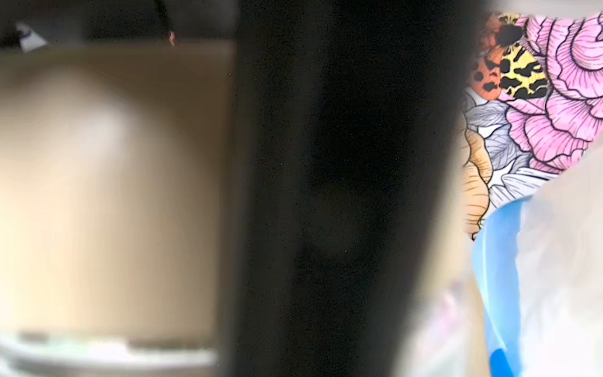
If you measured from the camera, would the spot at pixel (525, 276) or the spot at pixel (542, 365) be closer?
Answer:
The spot at pixel (542, 365).
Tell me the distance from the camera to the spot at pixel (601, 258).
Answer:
0.162 m.
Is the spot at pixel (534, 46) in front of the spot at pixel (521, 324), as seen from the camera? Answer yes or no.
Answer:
No.
